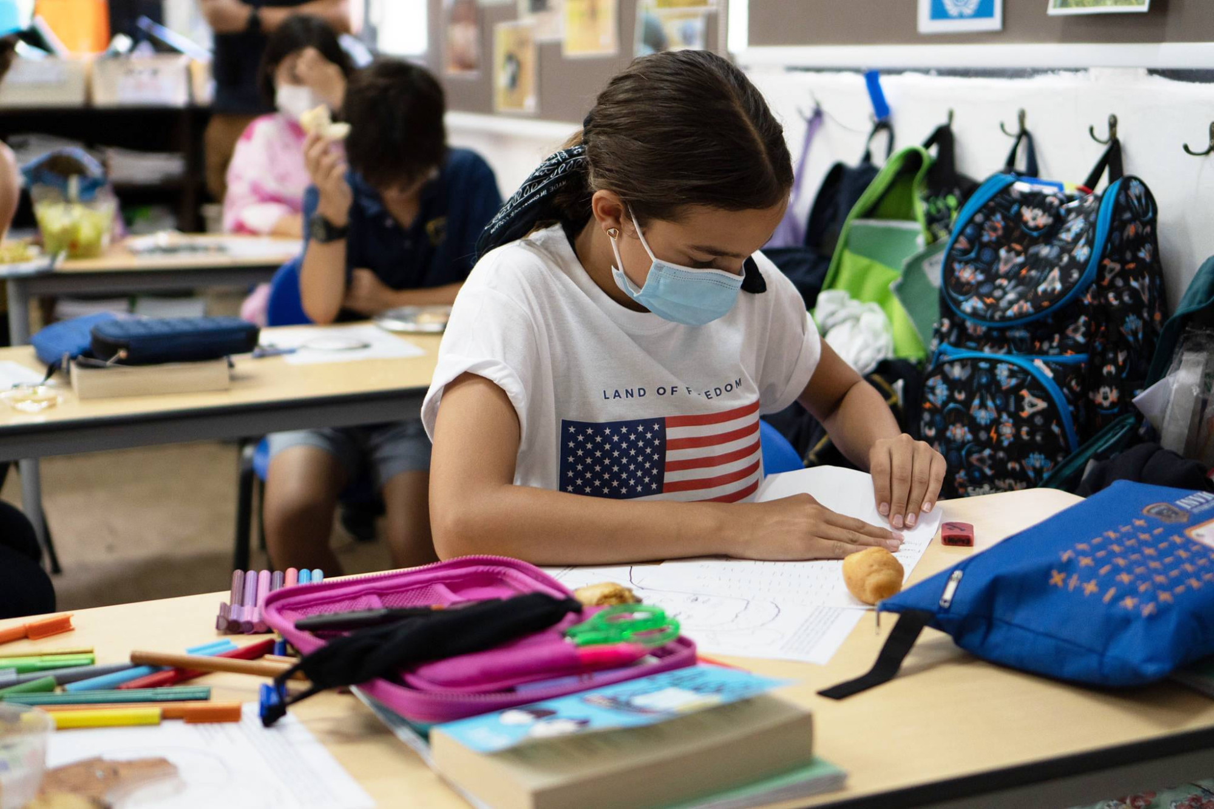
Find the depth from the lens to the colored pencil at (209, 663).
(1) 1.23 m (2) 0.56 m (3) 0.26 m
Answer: (1)
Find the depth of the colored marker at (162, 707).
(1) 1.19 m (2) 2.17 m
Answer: (1)
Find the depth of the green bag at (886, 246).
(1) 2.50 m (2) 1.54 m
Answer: (1)
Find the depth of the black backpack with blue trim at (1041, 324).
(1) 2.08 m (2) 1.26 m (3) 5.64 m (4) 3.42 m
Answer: (1)
